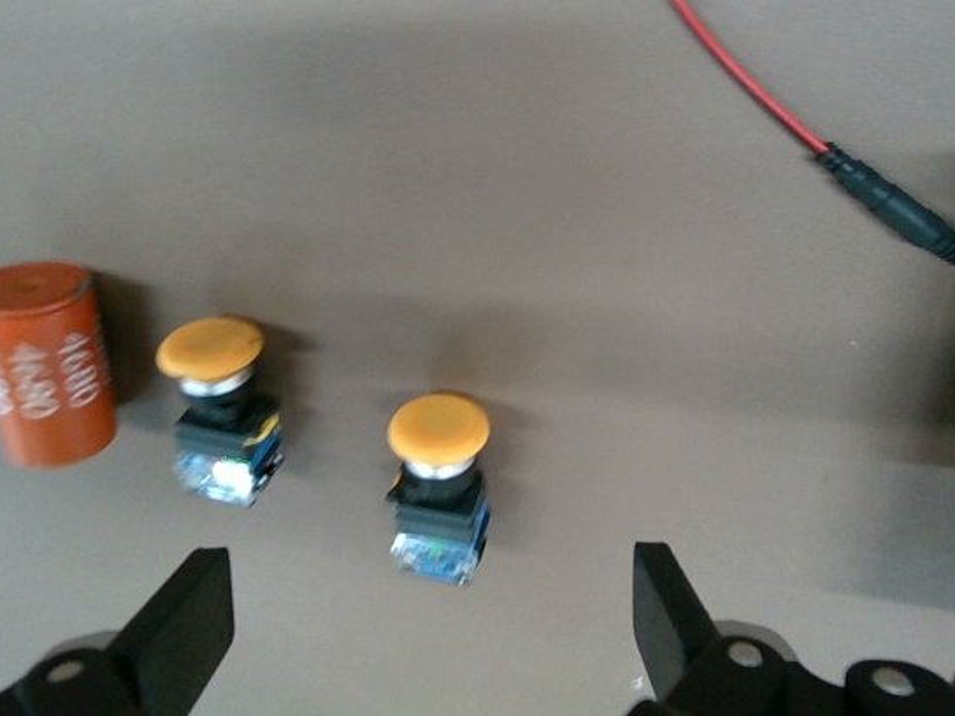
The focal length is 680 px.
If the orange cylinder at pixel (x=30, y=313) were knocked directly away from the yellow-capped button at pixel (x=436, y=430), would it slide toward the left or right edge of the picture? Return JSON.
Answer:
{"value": "left"}
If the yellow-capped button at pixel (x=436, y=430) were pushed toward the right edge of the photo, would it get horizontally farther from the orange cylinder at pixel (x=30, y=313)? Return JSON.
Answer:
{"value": "yes"}
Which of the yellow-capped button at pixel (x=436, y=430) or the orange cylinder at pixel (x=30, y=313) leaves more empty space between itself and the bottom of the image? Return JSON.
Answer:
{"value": "the orange cylinder"}
